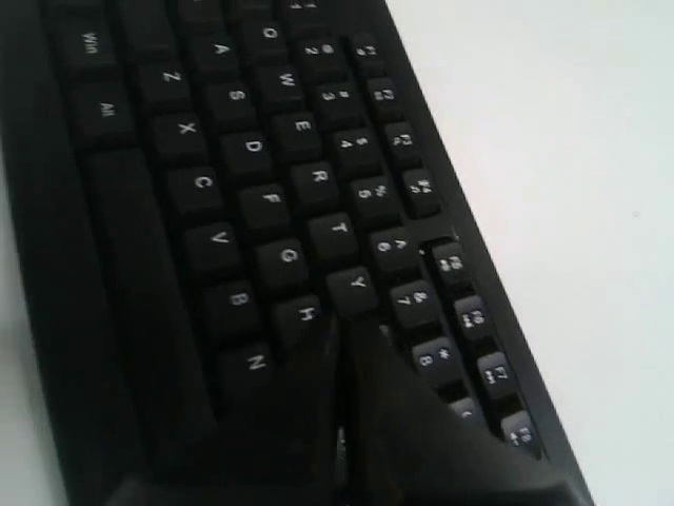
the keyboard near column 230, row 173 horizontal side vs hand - left
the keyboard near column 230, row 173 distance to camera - 16.7 cm
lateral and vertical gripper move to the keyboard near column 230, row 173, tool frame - left 3.5 cm; up 3.3 cm
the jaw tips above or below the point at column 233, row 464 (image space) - above
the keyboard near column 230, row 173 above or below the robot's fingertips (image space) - above
